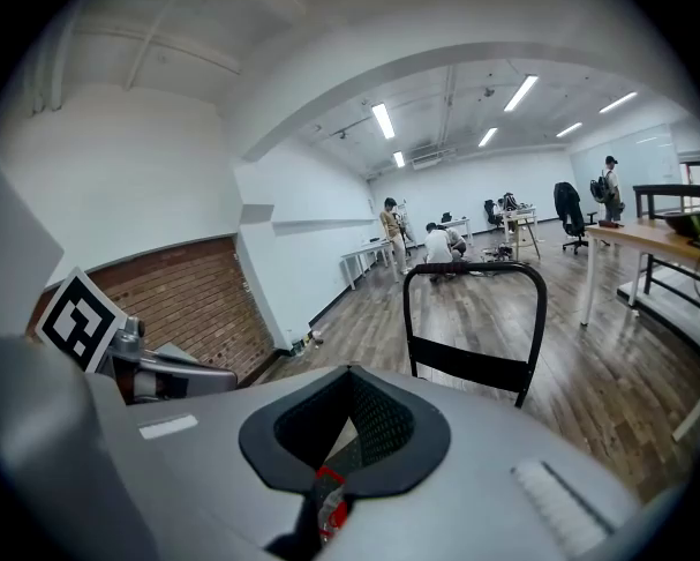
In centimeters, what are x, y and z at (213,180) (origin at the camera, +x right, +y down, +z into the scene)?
(-125.4, -92.5, 123.1)

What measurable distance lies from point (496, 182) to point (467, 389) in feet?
20.636

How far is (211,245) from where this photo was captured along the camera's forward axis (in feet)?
4.345

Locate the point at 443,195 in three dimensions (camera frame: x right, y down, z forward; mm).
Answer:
(3037, -2764, 4947)

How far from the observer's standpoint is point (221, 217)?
1316 millimetres

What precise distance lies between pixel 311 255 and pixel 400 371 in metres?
2.007

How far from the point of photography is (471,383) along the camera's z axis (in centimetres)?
83.4

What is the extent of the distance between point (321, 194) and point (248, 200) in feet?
6.210

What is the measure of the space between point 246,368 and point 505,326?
2.350 metres

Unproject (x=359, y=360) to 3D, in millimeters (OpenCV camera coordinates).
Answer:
(79, 686, 1404)

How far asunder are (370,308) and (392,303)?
0.312 meters

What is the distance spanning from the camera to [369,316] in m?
2.156

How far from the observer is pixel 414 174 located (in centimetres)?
509.2

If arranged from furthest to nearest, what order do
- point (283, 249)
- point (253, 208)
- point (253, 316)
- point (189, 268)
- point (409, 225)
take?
point (409, 225) → point (283, 249) → point (253, 316) → point (253, 208) → point (189, 268)

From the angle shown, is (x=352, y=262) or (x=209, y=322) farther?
(x=352, y=262)

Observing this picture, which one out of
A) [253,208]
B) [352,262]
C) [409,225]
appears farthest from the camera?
[409,225]

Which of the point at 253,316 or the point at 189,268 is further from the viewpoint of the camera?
the point at 253,316

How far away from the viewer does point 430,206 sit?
5213mm

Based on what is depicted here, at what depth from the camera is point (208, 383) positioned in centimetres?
12.0

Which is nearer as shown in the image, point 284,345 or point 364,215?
point 284,345

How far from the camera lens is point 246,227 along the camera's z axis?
4.895ft

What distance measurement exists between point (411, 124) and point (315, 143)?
2282 mm

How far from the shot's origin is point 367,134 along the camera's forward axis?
126.28 inches
